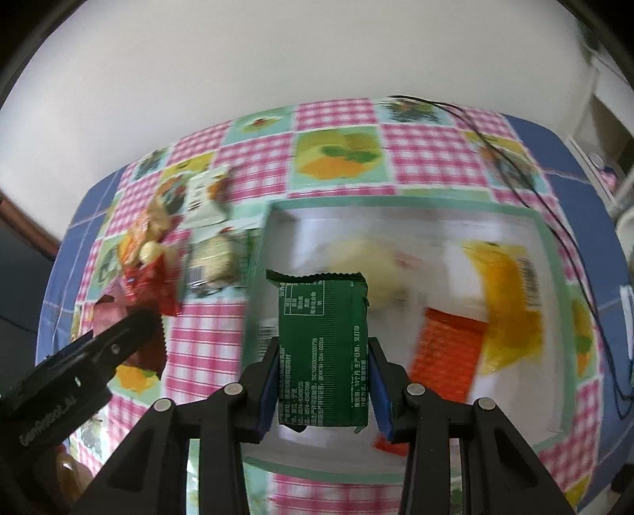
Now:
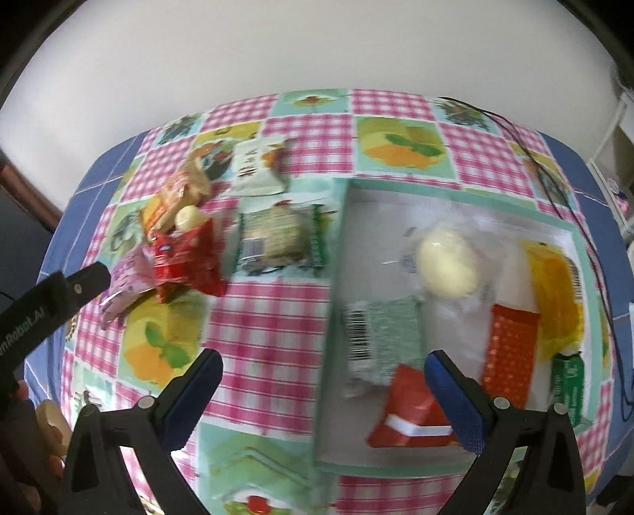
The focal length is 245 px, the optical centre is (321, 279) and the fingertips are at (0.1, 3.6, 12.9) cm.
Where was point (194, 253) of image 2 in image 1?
[152, 284]
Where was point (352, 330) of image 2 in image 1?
[264, 343]
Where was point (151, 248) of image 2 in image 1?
[124, 279]
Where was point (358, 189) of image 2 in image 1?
[280, 211]
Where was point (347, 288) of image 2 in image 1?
[262, 306]
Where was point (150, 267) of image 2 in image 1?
[124, 296]
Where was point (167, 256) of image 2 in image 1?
[132, 287]
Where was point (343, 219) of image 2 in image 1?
[264, 241]
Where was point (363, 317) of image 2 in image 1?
[271, 332]
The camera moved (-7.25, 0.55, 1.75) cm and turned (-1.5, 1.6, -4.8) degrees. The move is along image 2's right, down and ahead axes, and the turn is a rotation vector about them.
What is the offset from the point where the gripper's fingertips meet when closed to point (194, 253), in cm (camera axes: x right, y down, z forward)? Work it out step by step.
Same point in image 1: (152, 284)
Lens distortion: too large to triangulate
Estimated depth ≈ 18.4 cm
Right of the camera ≈ -10.6 cm
Down from the camera ≈ -2.1 cm
From the fingertips = (right, down, depth) − fingertips = (-10.6, -2.1, 18.4) − (0.1, 3.6, 12.9) = (-10.7, -5.7, 5.5) cm
Between the fingers? no
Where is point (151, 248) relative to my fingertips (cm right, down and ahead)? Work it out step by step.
Same point in image 1: (124, 279)
Lens distortion: too large to triangulate
Estimated depth ≈ 22.6 cm
Right of the camera ≈ -19.3 cm
Down from the camera ≈ -3.5 cm
From the fingertips = (right, down, depth) − fingertips = (-19.3, -3.5, 22.6) − (0.1, 3.6, 12.9) = (-19.4, -7.1, 9.7) cm
Between the fingers? no
